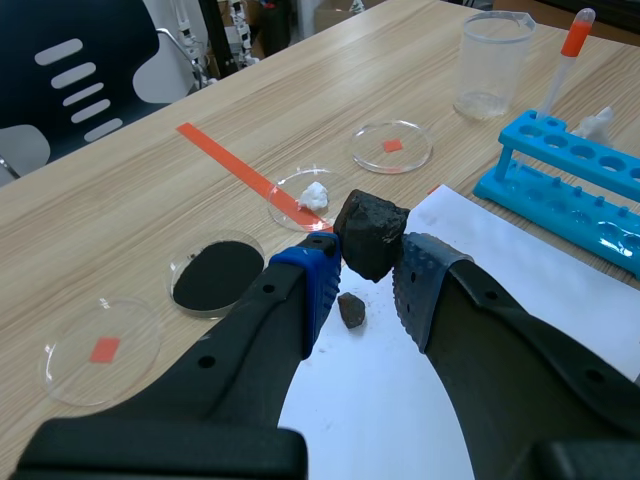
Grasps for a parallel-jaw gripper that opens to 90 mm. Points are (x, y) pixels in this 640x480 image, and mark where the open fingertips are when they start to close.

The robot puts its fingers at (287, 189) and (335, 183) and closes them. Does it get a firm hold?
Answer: No

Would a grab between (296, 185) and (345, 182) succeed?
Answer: No

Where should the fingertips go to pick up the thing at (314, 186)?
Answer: [[288, 205], [338, 198]]

